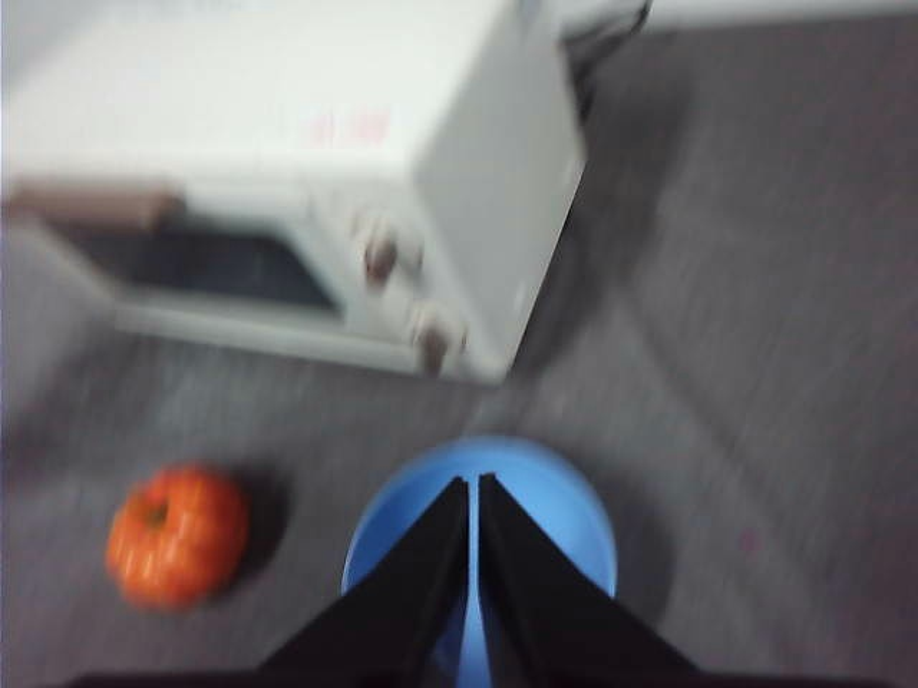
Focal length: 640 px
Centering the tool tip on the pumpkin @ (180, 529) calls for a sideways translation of 16 cm left.
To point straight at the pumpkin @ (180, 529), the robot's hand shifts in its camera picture down.
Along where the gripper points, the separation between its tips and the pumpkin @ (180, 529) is 20 cm.
